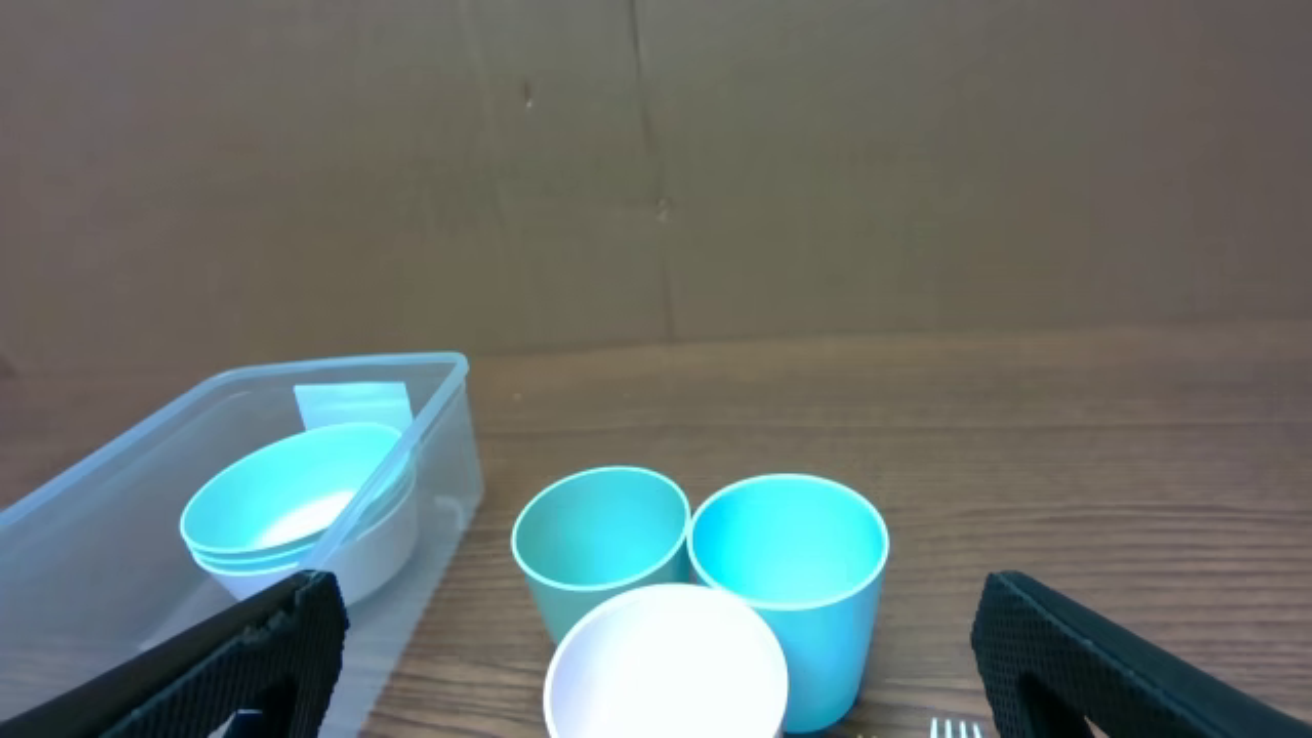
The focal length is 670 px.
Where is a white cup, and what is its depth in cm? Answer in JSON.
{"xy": [667, 667], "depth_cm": 22.3}
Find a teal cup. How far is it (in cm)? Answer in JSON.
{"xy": [790, 534], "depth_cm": 29.5}
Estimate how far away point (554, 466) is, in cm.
47.9
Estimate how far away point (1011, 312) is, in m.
0.57
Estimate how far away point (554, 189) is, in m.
0.59
